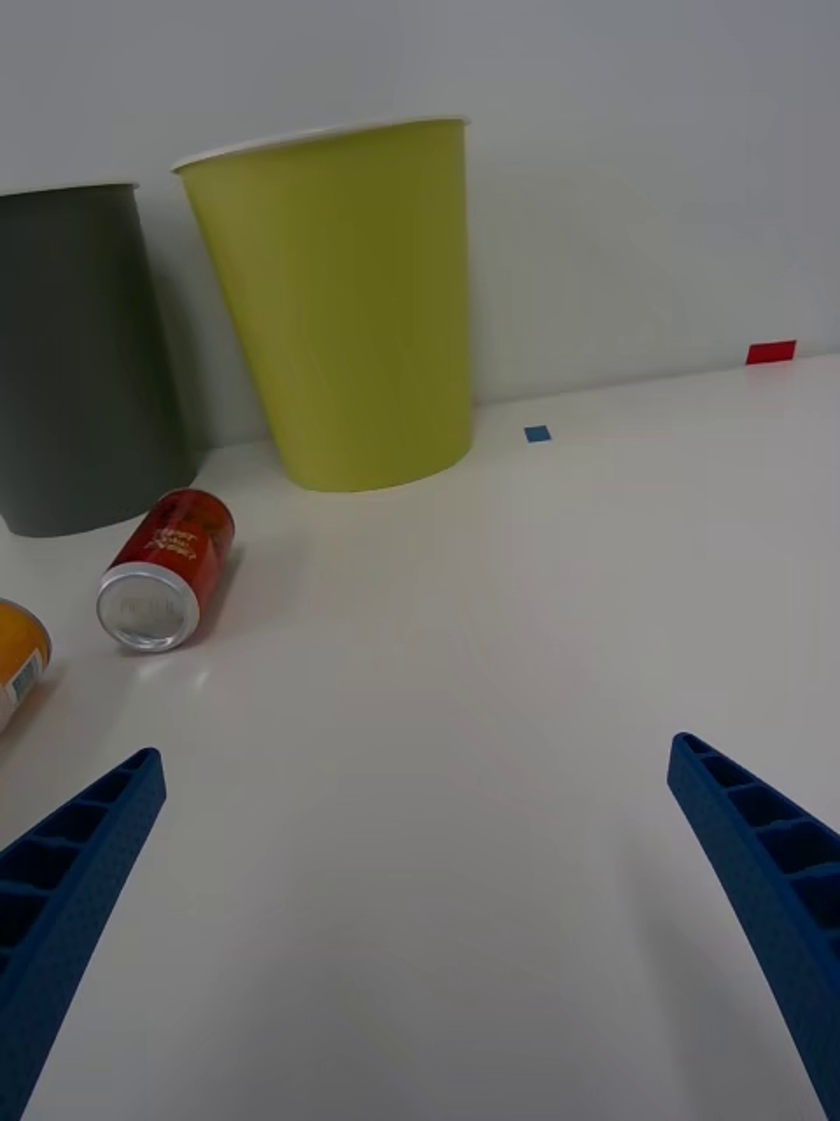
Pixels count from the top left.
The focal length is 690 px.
Prompt: How wide does the red can at [165, 571] measure? Reply in plain English.
Response: That'd be about 5.3 centimeters.

Prompt: I'm wondering whether the light green bin at [343, 300] is less wide than 40 centimeters.
Response: yep

